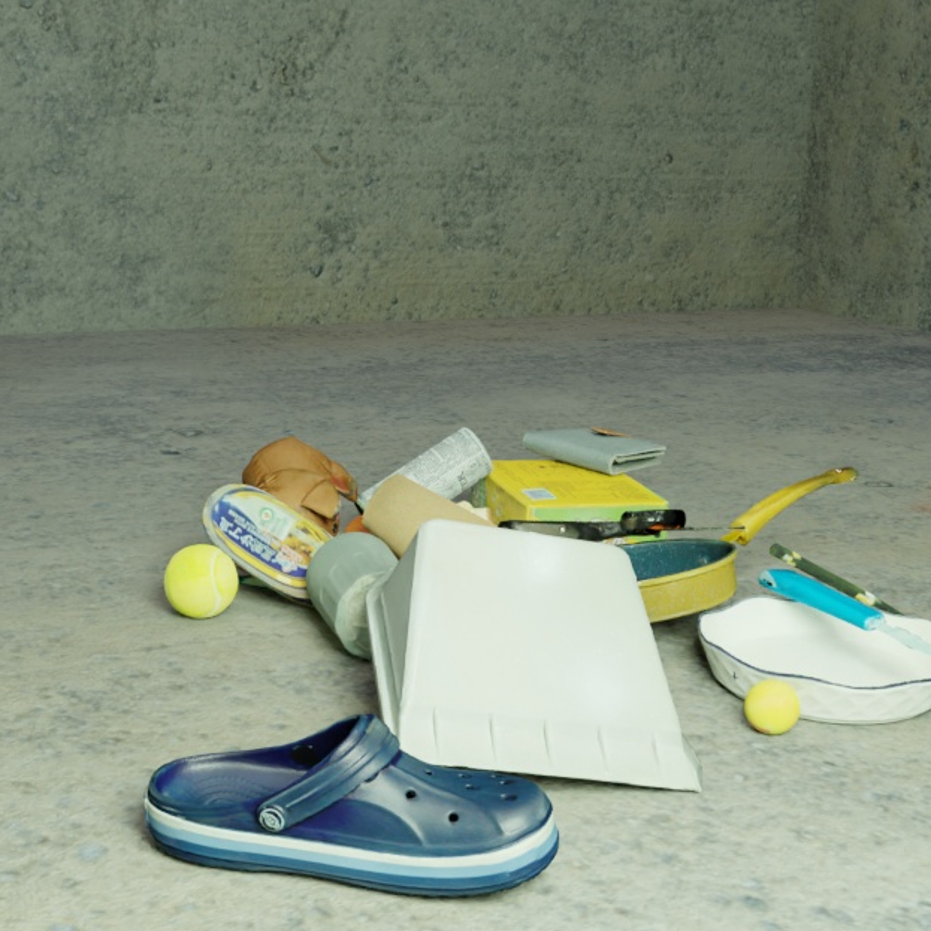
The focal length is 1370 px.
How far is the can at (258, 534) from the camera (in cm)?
125.2
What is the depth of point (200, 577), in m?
1.185
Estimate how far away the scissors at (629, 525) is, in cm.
109.9
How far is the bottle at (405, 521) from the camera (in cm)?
131.4
